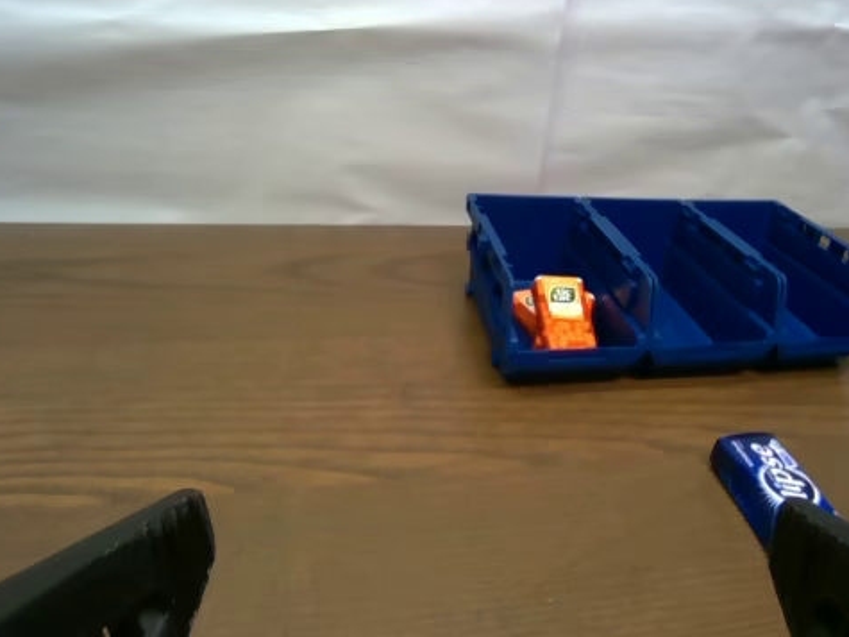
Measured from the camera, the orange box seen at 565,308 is 40.9 centimetres away.
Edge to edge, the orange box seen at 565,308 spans 4.0 centimetres.
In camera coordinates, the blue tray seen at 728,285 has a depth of 45.1 centimetres.
